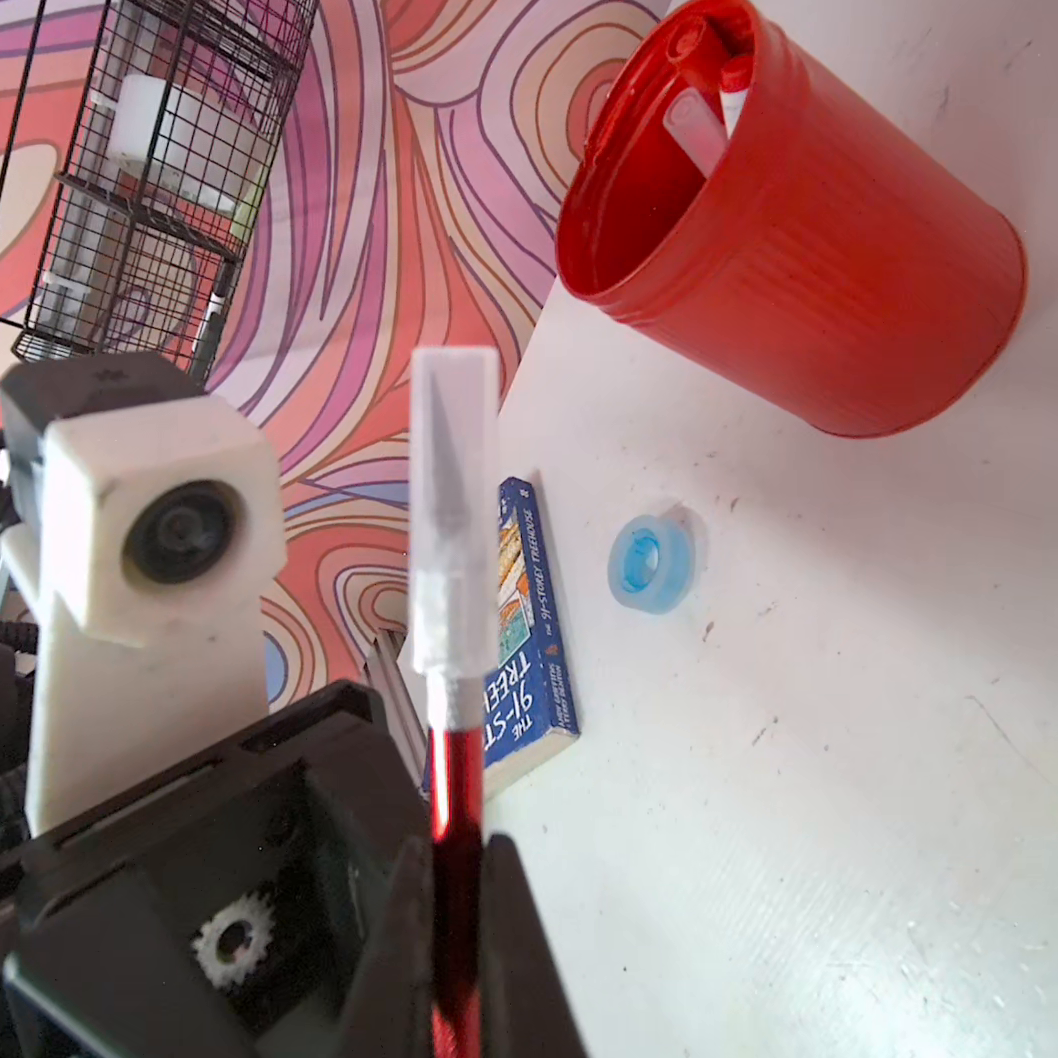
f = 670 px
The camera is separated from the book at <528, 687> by 436 millimeters.
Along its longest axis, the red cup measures 183 millimeters.
